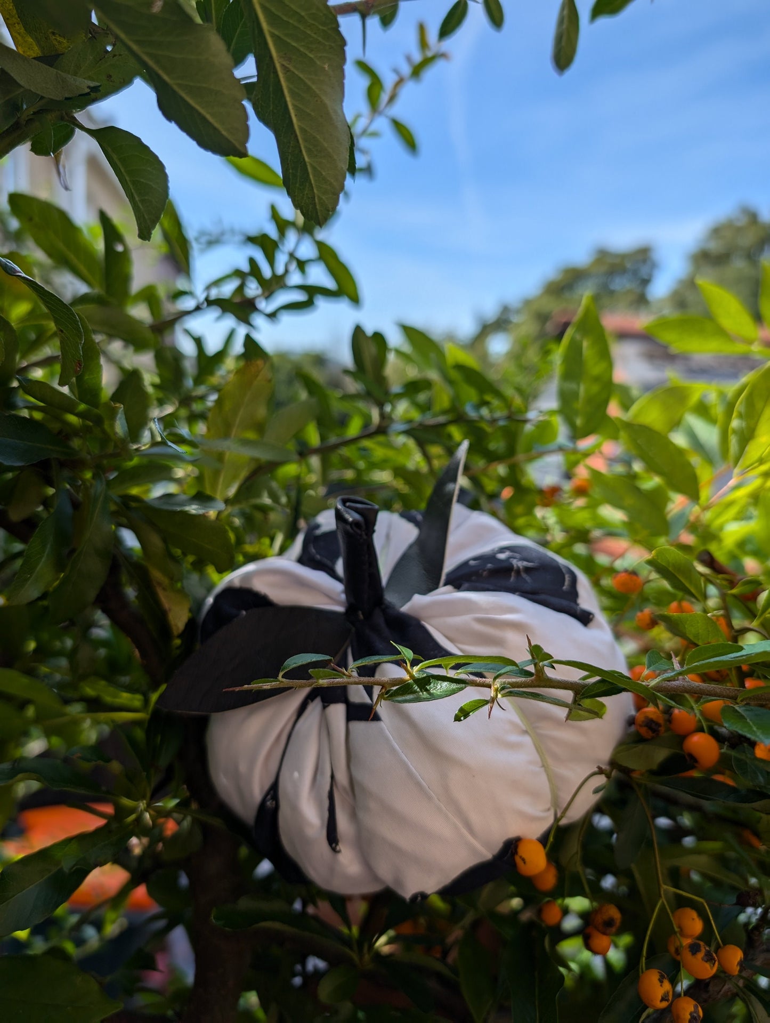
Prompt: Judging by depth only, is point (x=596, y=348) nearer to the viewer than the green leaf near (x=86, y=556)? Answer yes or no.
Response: No

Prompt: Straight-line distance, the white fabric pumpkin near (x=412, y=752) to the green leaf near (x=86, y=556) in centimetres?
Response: 11.4cm

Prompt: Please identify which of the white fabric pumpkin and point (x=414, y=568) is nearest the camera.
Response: The white fabric pumpkin

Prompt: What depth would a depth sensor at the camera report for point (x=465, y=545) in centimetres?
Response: 37.2cm

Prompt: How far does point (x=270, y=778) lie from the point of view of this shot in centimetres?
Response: 31.8cm

